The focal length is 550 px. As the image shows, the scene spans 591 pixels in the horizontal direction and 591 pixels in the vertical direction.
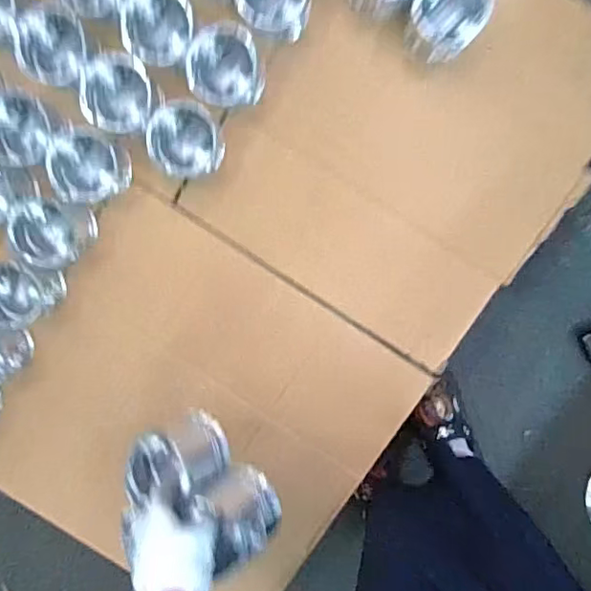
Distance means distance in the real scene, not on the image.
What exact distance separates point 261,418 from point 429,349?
11.09 inches

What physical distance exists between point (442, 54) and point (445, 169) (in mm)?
154

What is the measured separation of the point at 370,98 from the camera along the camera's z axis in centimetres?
76.6

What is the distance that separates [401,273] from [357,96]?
0.26m

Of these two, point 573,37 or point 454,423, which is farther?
point 454,423

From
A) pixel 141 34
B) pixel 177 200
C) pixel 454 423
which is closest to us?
pixel 141 34

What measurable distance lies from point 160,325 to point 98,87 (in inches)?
13.77

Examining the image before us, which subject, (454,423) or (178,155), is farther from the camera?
(454,423)

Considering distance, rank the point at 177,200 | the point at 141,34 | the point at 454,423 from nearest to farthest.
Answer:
the point at 141,34
the point at 177,200
the point at 454,423

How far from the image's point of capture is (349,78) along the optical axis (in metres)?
0.77

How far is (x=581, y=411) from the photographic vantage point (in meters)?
1.05

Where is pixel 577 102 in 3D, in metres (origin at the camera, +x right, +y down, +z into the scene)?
(0.390, -0.267, 0.766)

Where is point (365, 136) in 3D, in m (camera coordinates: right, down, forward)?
(0.099, -0.224, 0.777)

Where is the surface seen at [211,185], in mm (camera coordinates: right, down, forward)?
(-124, -164, 819)

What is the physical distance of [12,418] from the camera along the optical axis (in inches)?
34.37

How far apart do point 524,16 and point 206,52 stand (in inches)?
16.87

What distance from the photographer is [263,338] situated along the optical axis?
2.784 feet

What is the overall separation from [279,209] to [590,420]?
724 mm

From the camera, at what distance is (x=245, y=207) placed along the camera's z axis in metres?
0.82

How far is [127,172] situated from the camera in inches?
31.86

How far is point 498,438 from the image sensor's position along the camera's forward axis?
1.07 meters

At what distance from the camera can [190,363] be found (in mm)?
861
